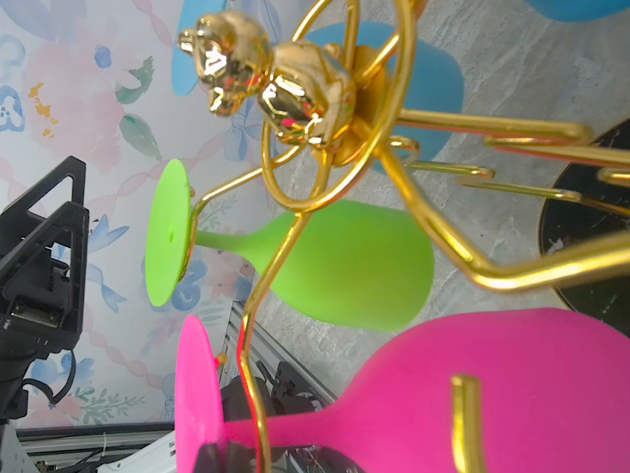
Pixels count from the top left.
Estimate the camera's range to pixel (97, 104). Tell me briefly.
The camera is 21.2 inches from pixel (97, 104).
What's the camera's distance to pixel (246, 443)? Tell me briefly.
About 4.7 inches from the camera.
What is the distance between the camera and pixel (53, 369)? Tell me briefly.
It's about 22.9 inches away.
Between pixel (178, 190) and pixel (352, 76), which is further from where the shot was taken? Tell me briefly.
Pixel (178, 190), by depth.
Distance between pixel (53, 369) and pixel (528, 83) please
Tell me briefly.
Just about 30.0 inches.
Pixel (405, 53) closer than 5.8 inches to the lens? (Y/N)
Y.
what is distance of pixel (528, 83) to the camera
Tell me briefly.
Looks like 15.4 inches.
